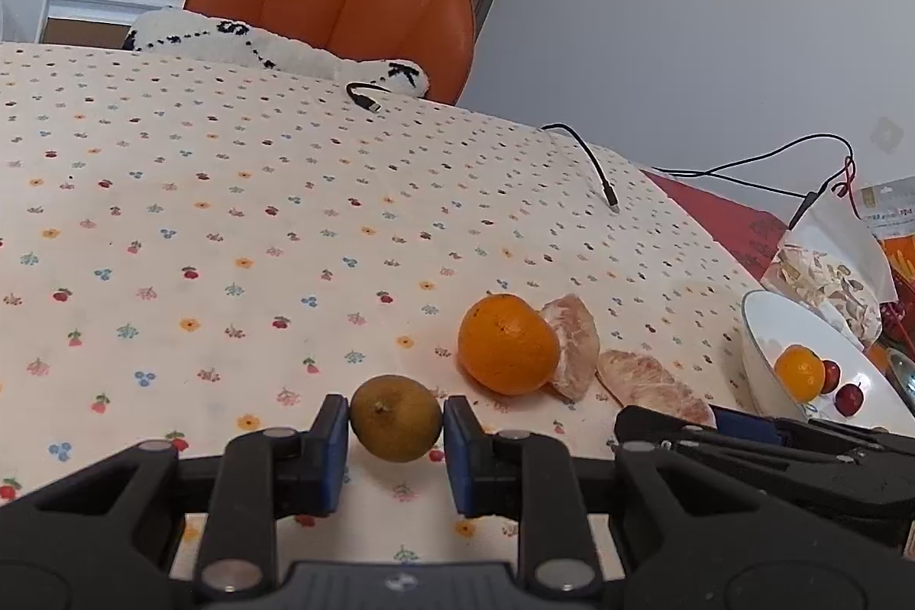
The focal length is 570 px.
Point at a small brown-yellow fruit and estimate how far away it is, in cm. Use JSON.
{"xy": [395, 413], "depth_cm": 15.0}
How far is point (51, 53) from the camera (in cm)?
37.7
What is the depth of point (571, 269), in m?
0.358
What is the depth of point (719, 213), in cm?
67.4
